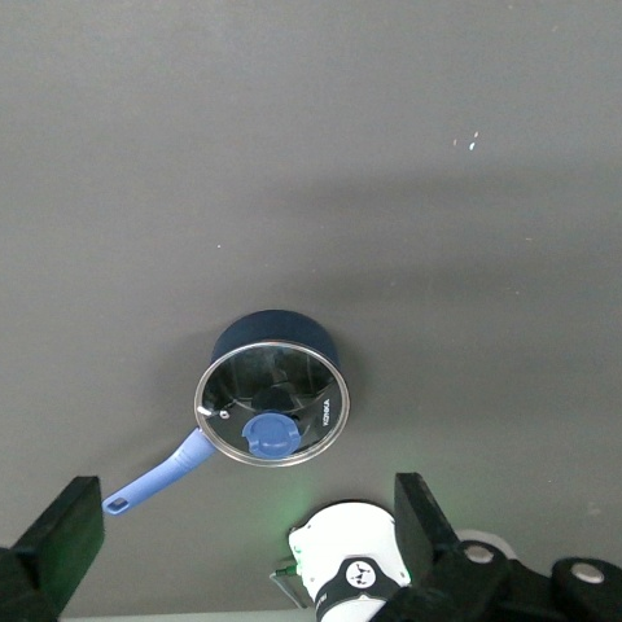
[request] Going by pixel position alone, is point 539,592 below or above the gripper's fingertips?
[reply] below
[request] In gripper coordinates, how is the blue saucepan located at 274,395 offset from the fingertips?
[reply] 0.1 cm right; 5.9 cm down; 38.4 cm forward
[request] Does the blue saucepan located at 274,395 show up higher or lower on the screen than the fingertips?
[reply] higher
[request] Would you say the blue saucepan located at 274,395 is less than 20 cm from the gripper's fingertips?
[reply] no
